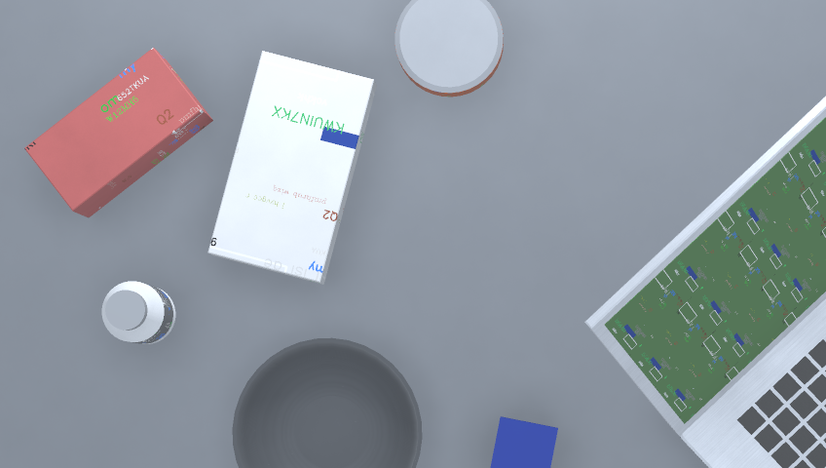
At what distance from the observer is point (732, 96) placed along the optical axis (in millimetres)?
2028

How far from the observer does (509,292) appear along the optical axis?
202.5cm

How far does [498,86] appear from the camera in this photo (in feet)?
6.679

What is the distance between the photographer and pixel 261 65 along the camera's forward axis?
2.004m

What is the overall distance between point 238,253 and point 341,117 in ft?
0.437

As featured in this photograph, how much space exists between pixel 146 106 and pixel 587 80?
13.77 inches

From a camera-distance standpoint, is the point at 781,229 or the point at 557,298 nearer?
the point at 781,229

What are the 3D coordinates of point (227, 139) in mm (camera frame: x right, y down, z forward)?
(-148, -75, 2042)

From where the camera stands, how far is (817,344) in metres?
1.999

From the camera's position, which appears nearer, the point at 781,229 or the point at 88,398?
the point at 781,229

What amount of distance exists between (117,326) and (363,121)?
0.255 m

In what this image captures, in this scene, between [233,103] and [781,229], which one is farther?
[233,103]

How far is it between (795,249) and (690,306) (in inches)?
3.97

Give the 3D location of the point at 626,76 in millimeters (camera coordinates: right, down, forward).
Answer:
(169, -125, 2032)

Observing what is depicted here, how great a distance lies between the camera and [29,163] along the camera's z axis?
2.047m

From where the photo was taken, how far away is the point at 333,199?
6.545 ft

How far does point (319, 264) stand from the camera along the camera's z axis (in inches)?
78.43
